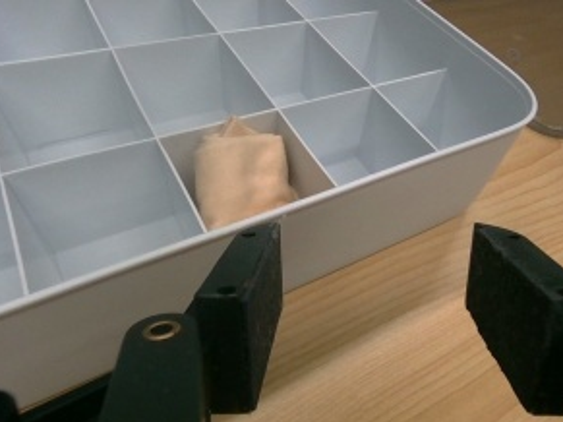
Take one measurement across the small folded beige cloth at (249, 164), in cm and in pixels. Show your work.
True size ~ 4.7 cm
Endpoints: (195, 183), (285, 153)
Size in pixels = sqrt((285 - 195)**2 + (183 - 153)**2) = 95 px
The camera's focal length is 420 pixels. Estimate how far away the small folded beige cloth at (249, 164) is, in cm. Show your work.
Depth = focal length * true size / size in pixels = 420 * 4.7 / 95 = 20.8 cm
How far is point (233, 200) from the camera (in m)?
0.190
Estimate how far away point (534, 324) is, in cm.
7.5
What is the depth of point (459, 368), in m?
0.206
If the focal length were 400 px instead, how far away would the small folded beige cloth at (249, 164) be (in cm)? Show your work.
Depth = focal length * true size / size in pixels = 400 * 4.7 / 95 = 19.8 cm
